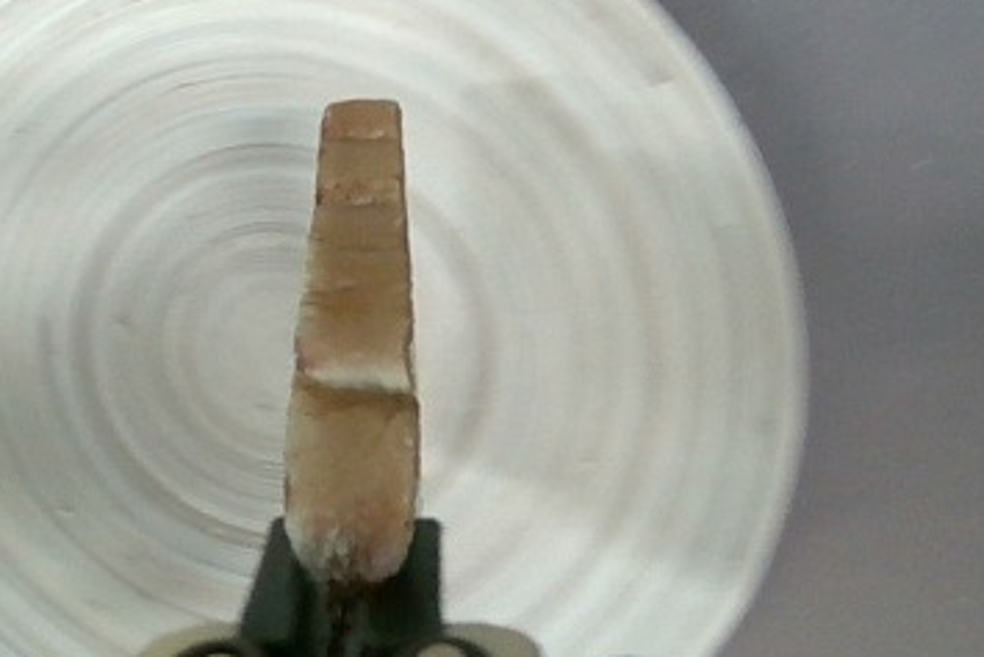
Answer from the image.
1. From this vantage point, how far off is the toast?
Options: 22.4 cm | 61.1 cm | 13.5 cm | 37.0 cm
13.5 cm
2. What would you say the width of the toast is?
1.5 cm
